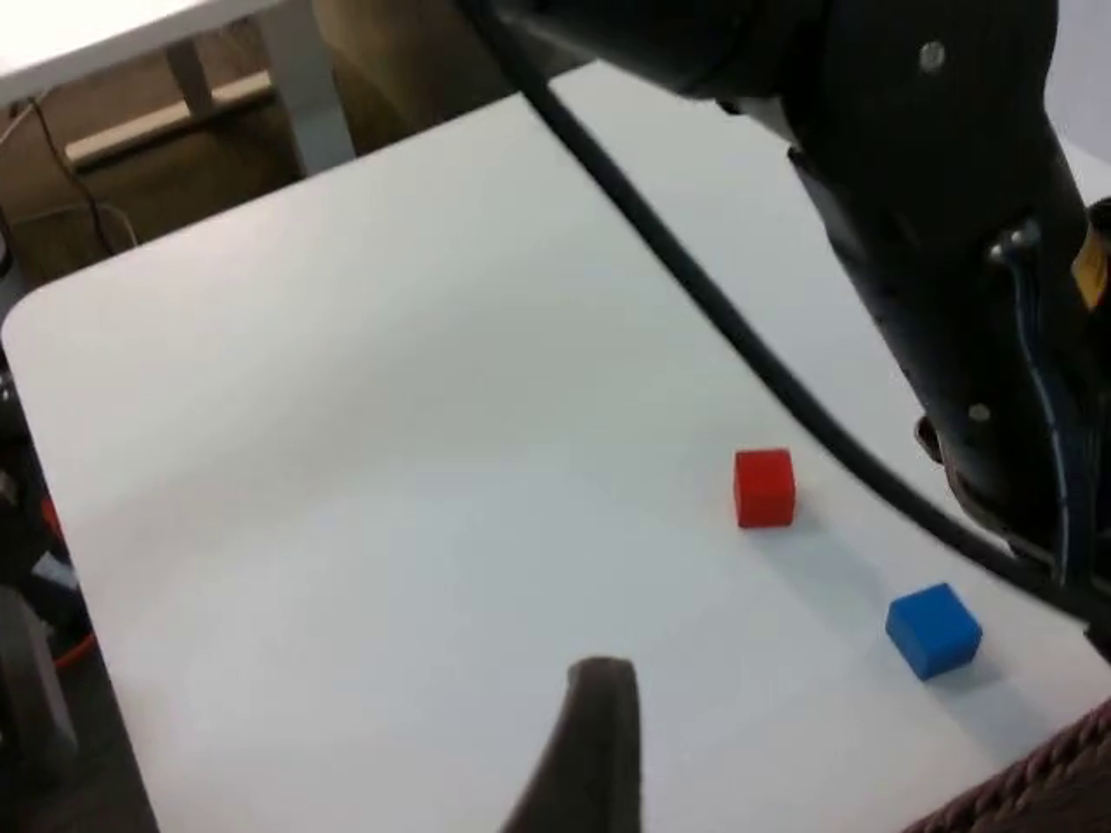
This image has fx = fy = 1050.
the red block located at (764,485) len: 0.042 m
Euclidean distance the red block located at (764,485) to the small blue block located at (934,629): 0.109 m
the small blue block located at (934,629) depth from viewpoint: 0.486 m
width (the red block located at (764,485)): 0.030 m
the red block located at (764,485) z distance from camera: 0.546 m
